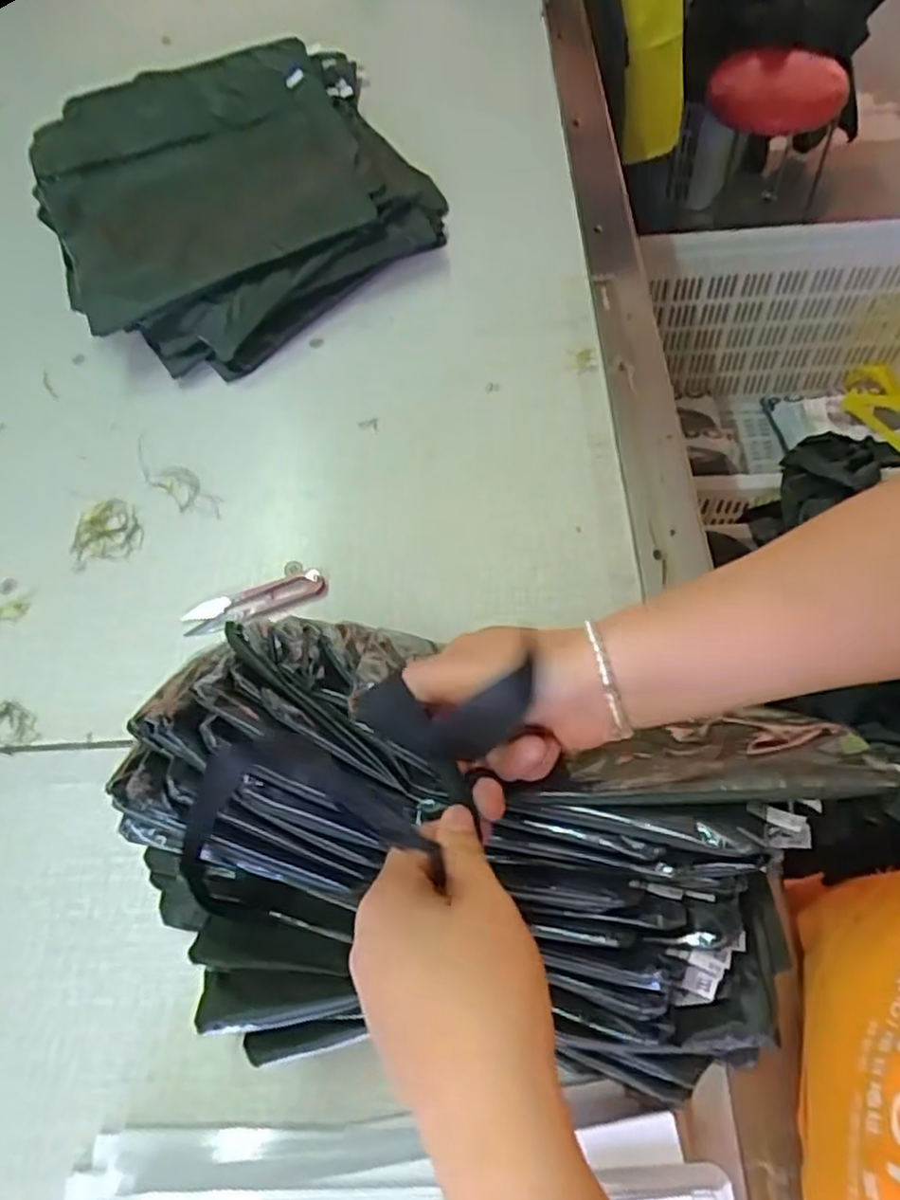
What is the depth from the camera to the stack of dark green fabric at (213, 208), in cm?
69.2
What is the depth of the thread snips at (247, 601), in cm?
51.5
